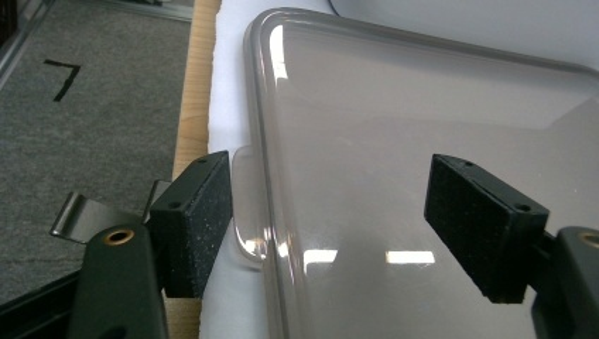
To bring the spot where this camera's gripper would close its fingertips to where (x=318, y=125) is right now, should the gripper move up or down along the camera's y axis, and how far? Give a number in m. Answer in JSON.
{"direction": "up", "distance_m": 0.028}

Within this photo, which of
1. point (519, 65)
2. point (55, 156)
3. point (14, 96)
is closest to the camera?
point (519, 65)

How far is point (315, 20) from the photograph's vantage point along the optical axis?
0.183 meters

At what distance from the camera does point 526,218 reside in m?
0.064

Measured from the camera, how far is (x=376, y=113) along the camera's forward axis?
0.540 ft

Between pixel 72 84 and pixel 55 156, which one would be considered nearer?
pixel 55 156

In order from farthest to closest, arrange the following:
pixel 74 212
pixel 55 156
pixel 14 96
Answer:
pixel 14 96
pixel 55 156
pixel 74 212

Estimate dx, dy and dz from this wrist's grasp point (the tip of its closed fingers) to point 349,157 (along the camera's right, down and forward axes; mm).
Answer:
(13, -13, 23)

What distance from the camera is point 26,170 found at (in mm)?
760

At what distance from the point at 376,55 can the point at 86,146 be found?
0.903m

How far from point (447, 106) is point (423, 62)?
34 mm

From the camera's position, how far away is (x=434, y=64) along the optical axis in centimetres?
20.1

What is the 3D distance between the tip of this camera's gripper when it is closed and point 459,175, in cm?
4.6

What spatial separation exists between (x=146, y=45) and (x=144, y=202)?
2.113 feet

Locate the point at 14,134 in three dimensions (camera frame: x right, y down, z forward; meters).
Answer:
(-0.750, -0.091, 0.803)

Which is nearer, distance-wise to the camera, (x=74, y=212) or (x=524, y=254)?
(x=524, y=254)

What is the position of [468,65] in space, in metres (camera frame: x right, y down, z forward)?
(0.117, -0.072, 0.212)

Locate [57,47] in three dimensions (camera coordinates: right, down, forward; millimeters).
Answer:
(-797, -402, 1001)

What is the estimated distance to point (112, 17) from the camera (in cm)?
114.6

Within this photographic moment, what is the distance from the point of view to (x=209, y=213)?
78 mm

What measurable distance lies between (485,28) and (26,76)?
1.189m

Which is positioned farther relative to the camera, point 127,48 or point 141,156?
point 127,48

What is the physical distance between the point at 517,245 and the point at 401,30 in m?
0.171

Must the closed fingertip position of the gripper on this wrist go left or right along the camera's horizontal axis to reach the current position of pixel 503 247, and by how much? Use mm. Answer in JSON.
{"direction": "right", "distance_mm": 36}

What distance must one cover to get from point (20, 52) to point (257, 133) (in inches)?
49.07

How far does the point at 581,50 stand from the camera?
23.8 centimetres

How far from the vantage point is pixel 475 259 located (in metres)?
0.078
